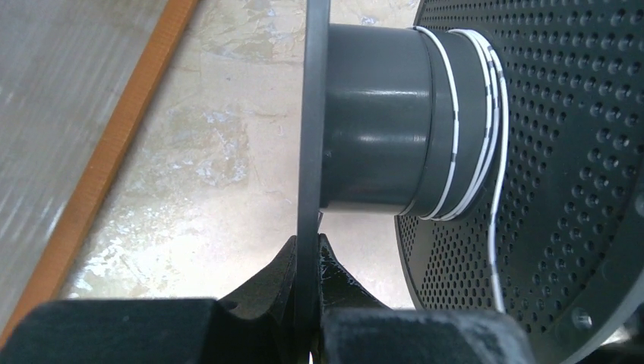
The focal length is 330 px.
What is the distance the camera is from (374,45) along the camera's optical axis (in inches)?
4.56

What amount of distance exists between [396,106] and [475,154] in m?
0.033

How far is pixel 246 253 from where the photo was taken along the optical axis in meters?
0.319

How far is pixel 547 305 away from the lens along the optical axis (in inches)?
3.60

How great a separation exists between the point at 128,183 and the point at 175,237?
2.57 inches

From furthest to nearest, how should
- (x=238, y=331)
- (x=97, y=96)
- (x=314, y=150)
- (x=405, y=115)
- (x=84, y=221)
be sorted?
(x=97, y=96) → (x=84, y=221) → (x=405, y=115) → (x=314, y=150) → (x=238, y=331)

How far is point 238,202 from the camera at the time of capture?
1.056 feet

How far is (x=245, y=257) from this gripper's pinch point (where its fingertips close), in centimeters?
19.0

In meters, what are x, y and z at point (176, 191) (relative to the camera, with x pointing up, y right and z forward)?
(-0.006, -0.142, 0.308)

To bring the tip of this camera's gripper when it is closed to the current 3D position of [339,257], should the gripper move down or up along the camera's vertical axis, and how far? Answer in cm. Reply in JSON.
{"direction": "down", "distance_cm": 5.1}

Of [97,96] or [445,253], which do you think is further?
[97,96]

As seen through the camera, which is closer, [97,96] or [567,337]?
[567,337]

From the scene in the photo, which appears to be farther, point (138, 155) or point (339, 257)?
point (339, 257)

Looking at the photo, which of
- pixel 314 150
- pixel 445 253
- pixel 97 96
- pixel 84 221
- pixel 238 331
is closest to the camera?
pixel 238 331

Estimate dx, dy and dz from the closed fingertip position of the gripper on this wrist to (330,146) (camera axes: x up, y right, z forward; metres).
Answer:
(0.038, 0.009, -0.039)

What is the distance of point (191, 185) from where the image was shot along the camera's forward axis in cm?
31.2

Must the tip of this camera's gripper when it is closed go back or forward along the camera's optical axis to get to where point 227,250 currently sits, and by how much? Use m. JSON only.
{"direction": "forward", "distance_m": 0.167}

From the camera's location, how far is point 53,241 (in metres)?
0.260

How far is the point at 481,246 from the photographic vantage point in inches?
4.75

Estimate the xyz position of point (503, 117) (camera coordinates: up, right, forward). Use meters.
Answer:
(0.023, 0.060, 0.111)

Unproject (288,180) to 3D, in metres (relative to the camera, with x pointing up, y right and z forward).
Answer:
(0.004, -0.040, 0.336)

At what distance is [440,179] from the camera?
117mm

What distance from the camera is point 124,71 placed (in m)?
0.303

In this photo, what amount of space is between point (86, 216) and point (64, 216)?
0.016m

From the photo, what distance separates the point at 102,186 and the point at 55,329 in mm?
291

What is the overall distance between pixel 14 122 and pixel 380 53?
33.2 cm

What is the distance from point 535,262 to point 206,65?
1.069 ft
